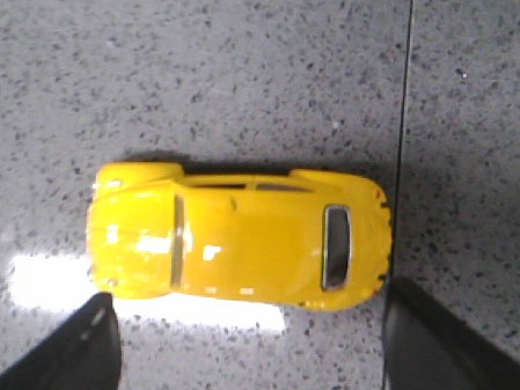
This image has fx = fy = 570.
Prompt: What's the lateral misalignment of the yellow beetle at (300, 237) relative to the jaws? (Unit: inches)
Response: right by 0.5

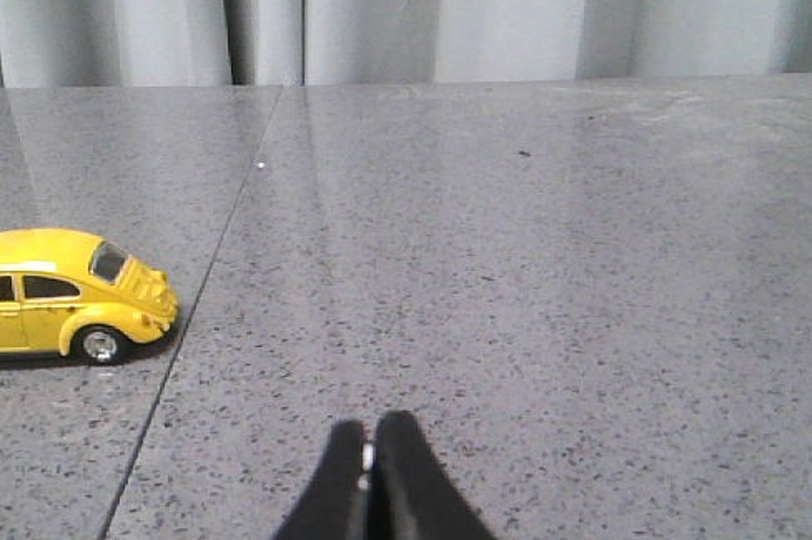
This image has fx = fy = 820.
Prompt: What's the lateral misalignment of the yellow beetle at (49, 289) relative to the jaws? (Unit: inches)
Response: left by 4.6

